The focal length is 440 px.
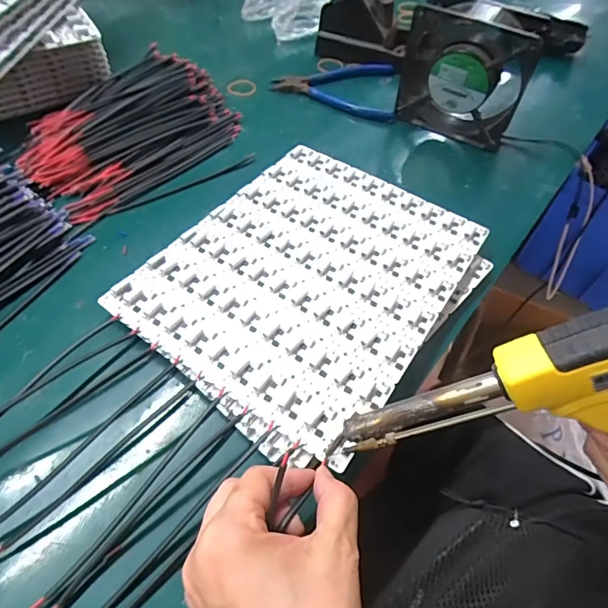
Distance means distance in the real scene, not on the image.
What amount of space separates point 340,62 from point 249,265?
0.364 metres

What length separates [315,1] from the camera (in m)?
0.639

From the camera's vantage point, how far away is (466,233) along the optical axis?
373 mm

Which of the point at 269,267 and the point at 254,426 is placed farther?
the point at 269,267

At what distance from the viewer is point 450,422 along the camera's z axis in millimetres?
233

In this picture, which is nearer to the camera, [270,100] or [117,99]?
[117,99]

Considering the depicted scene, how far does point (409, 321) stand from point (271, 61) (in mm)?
487

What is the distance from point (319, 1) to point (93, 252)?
0.517m

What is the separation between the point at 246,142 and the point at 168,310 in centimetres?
23.6

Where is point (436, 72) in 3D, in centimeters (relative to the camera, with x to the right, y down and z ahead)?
(13.1, -23.0, 43.9)

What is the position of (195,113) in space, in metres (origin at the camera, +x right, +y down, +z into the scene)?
(-0.117, -0.205, 0.473)

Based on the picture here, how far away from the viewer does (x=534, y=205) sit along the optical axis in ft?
1.399

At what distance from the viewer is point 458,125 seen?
0.483 meters

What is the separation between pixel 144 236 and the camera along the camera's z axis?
386 millimetres

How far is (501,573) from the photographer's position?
0.284 m

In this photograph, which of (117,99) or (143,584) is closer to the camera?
(143,584)

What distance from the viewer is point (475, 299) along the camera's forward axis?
1.215 ft

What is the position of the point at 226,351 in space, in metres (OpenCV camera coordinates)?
(-0.053, 0.032, 0.298)

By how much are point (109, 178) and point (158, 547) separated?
325 mm

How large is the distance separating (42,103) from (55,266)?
248 millimetres

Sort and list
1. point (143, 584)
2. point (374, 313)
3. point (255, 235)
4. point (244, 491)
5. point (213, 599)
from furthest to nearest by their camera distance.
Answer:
point (255, 235) → point (374, 313) → point (143, 584) → point (244, 491) → point (213, 599)

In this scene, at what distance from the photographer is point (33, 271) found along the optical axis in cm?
35.3

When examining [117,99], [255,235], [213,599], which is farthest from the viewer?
[117,99]
